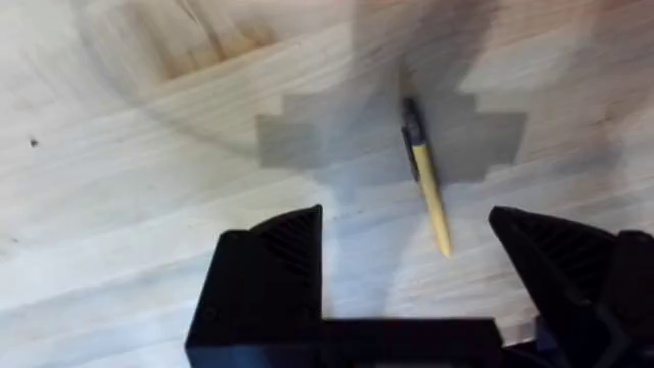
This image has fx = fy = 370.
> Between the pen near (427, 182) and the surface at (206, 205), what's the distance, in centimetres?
~16.7 cm
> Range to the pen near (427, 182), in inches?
Around 10.7 in.
